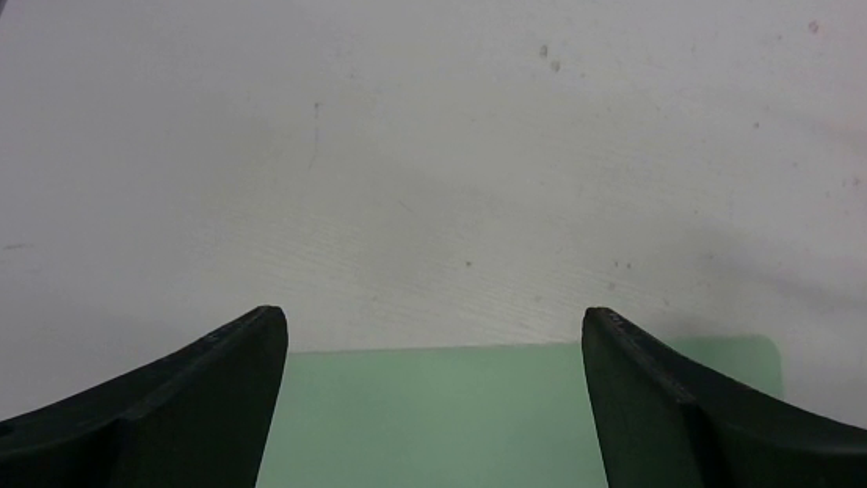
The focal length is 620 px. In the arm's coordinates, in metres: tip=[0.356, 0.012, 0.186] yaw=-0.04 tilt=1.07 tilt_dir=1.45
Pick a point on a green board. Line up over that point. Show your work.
Green board: pixel (431, 487)
Spot straight below the gripper: (398, 342)
Error right in the image: about 0.018 m
Error up in the image: about -0.076 m
Image right, in the arm's axes = (cos(yaw), sin(yaw)) = (cos(-0.04), sin(-0.04)) = (0.999, -0.040)
Image up, in the arm's axes = (-sin(yaw), cos(yaw)) = (0.040, 0.999)
Move = error right * image right + error up * image up = 0.018 * (0.999, -0.040) + (-0.076) * (0.040, 0.999) = (0.015, -0.077) m
Target = tip + move = (0.356, 0.012) + (0.015, -0.077) = (0.371, -0.065) m
Distance to move = sqrt(0.015^2 + (-0.077)^2) = 0.078 m
Already lined up (within 0.02 m)? 0.078 >= 0.02, so no
